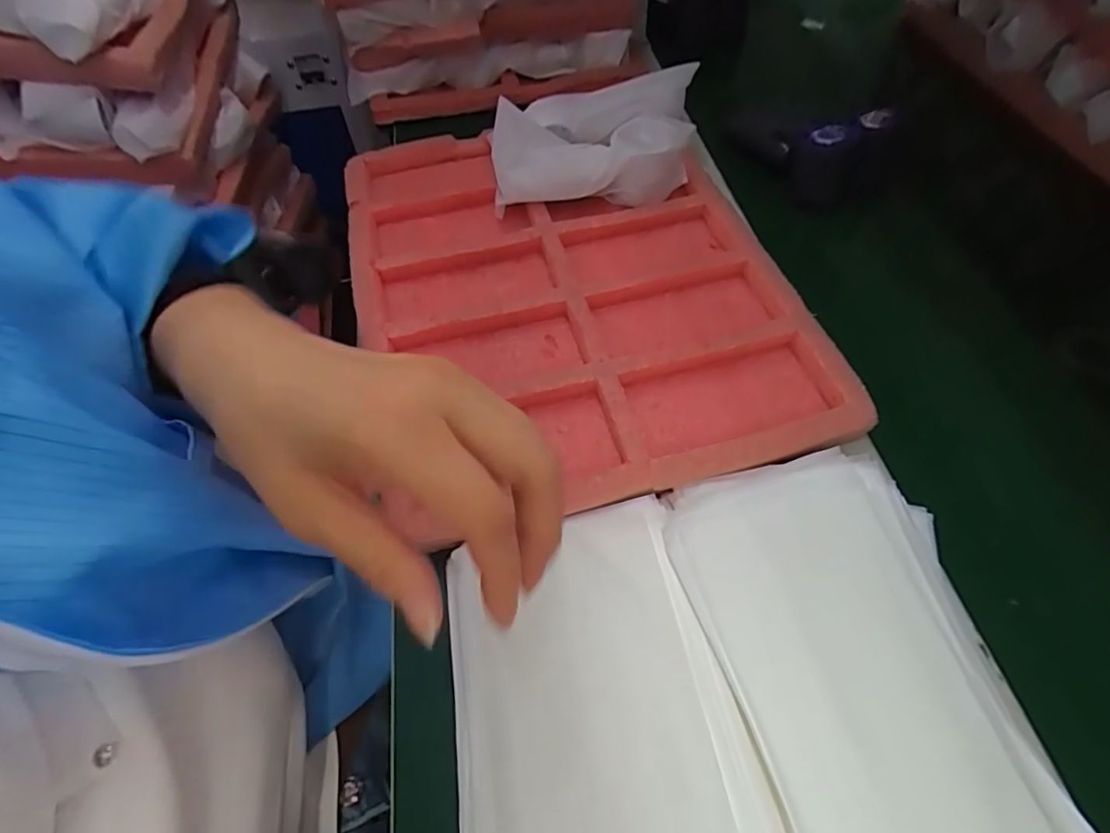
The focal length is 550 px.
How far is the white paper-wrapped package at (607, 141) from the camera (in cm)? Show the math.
Opposite edges: (491, 149), (693, 132)
Physical size ≈ 19.2 cm
Size in pixels = sqrt((693 - 491)^2 + (149 - 132)^2) = 203 px
Distance from the camera = focal length * physical size / size in pixels = 550 * 19.2 / 203 = 52.0 cm
